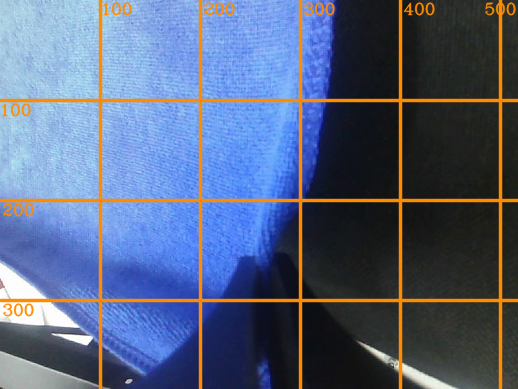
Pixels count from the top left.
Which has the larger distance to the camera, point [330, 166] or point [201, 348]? Point [330, 166].
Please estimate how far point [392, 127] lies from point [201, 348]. Roughly 5.8 cm.
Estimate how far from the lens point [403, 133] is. Roughly 10.1 cm.
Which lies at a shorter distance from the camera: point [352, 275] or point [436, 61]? Point [436, 61].
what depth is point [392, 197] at Roughly 10.7 cm.
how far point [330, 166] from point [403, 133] Roughly 1.8 cm.
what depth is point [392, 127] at Roughly 10.2 cm.
